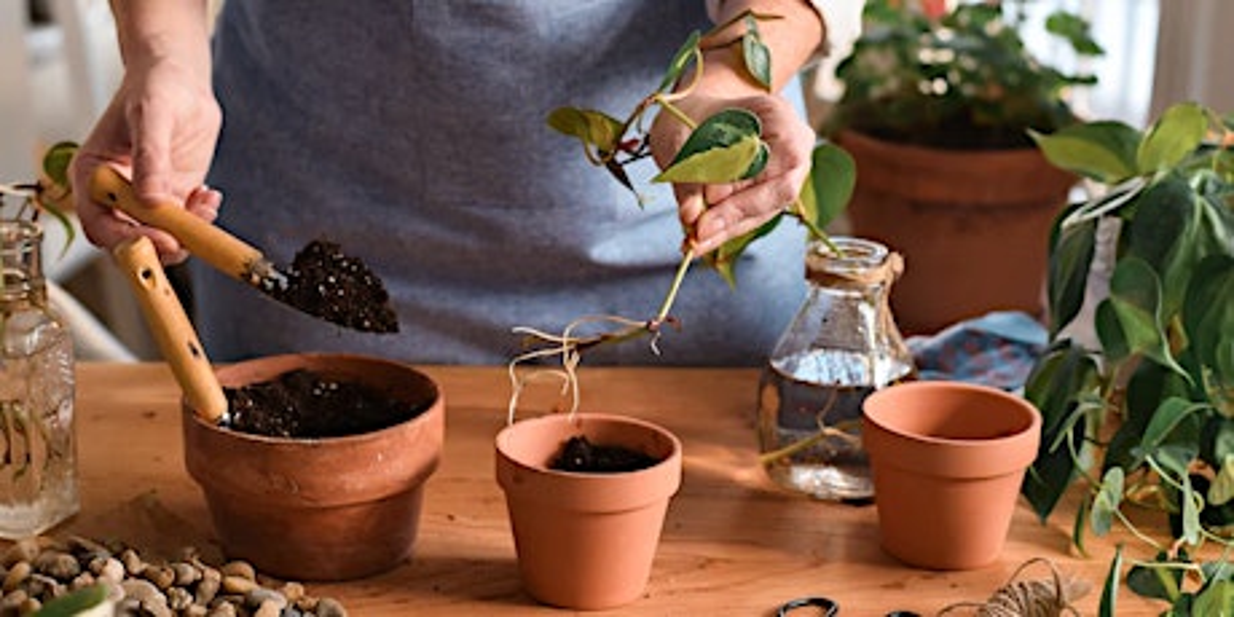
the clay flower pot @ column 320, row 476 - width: 0.13m
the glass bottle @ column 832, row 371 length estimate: 0.15m
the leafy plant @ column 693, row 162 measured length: 0.27m
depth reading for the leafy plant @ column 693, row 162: 1.43m
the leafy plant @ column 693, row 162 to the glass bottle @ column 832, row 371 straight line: 0.25m
